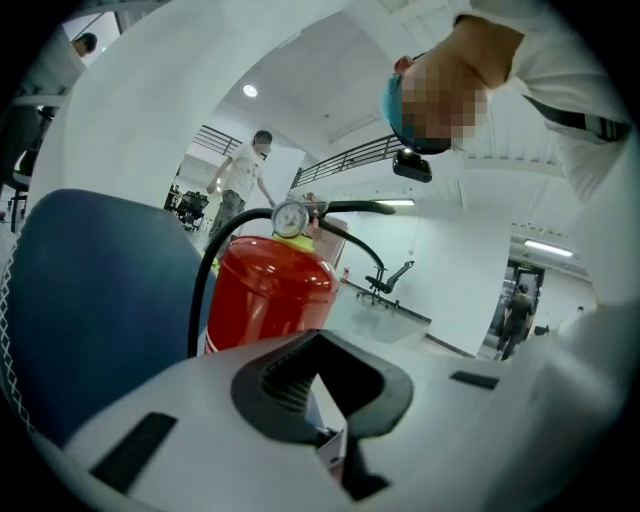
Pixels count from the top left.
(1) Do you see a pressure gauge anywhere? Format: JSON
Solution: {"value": true}
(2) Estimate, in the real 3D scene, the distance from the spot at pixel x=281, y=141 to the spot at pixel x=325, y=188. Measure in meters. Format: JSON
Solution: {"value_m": 3.41}
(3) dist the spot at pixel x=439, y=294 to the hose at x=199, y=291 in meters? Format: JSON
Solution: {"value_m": 3.18}
